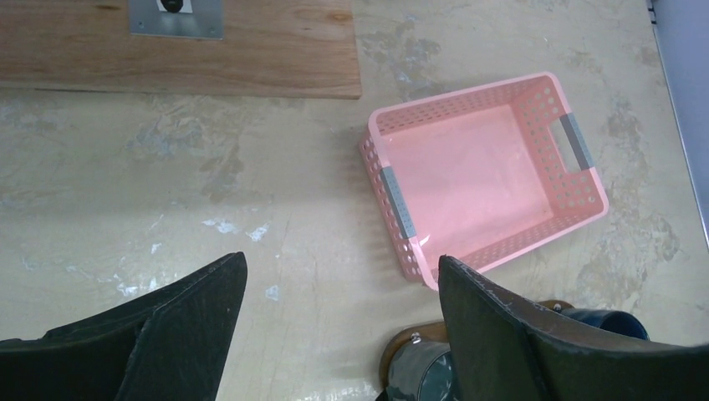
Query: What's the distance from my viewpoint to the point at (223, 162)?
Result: 42.1 centimeters
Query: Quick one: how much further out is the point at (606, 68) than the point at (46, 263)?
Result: 30.2 centimeters
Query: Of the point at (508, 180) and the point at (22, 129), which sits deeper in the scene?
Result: the point at (508, 180)
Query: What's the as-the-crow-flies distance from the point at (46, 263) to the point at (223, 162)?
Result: 19.7 centimeters
